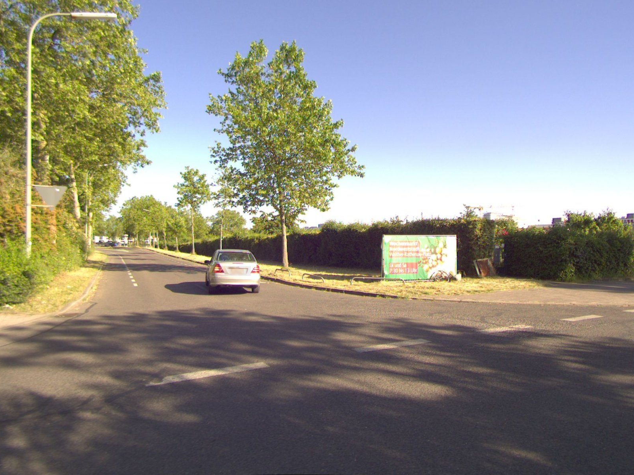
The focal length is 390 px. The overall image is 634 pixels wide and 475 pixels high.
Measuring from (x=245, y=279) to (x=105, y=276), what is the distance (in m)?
10.2

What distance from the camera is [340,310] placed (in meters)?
9.06

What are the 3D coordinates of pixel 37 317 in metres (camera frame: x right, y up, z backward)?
(-6.12, -1.69, -8.27)

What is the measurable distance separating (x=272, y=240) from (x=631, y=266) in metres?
27.4

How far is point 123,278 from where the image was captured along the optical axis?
17146 mm

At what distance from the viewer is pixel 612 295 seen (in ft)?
40.8

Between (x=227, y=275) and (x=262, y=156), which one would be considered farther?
(x=262, y=156)

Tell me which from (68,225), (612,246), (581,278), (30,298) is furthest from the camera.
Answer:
(68,225)

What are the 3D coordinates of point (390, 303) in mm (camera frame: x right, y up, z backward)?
(1963, -1699, -10552)

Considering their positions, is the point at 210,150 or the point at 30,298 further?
the point at 210,150

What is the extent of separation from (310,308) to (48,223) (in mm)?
13304

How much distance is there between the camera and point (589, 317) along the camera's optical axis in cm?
874

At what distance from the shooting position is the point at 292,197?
1927cm

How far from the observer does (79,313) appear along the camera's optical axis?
8794 millimetres

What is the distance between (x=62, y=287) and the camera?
12.1m

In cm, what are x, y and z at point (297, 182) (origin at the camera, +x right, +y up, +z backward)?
(-98, 265, -1948)

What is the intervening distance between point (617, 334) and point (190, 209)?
4350 cm

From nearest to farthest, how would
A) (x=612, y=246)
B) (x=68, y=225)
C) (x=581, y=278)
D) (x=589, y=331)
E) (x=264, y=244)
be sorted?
(x=589, y=331)
(x=581, y=278)
(x=612, y=246)
(x=68, y=225)
(x=264, y=244)

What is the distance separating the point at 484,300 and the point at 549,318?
2.87m

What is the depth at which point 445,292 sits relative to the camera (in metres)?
12.7

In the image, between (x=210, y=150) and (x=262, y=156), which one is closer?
(x=210, y=150)

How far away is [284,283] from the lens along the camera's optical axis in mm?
15659

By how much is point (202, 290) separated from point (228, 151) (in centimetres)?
824
